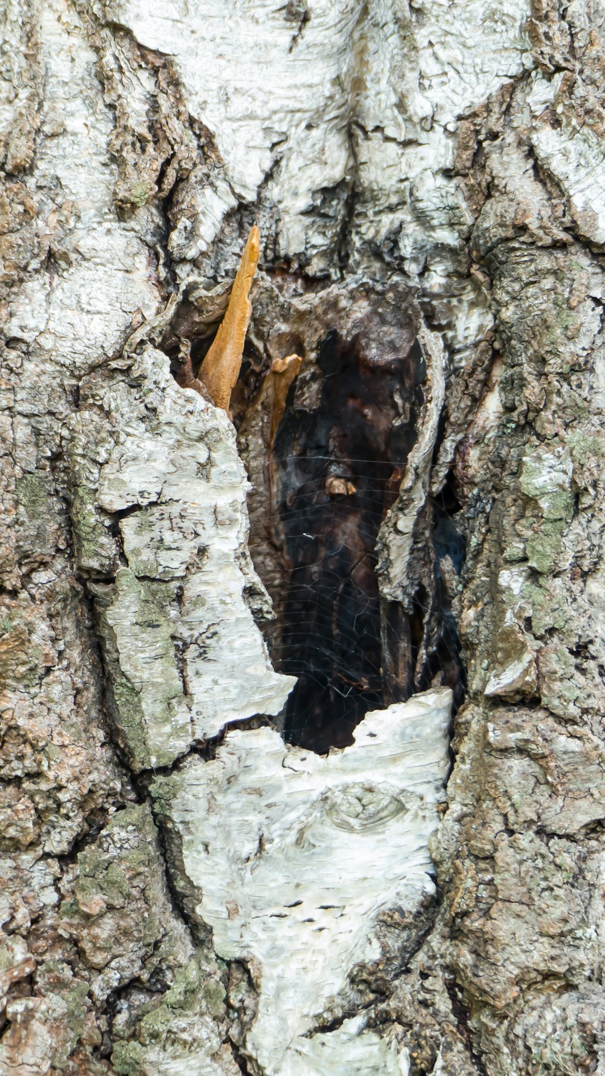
Distance (the wooden splinter at (232, 331), point (438, 782)): 5 inches
range the hole in tree bark at (342, 526) to point (330, 614): 1 inch
the hole in tree bark at (342, 526) z distance from camera: 10 inches
camera-to-wooden splinter at (232, 331) distance: 9 inches
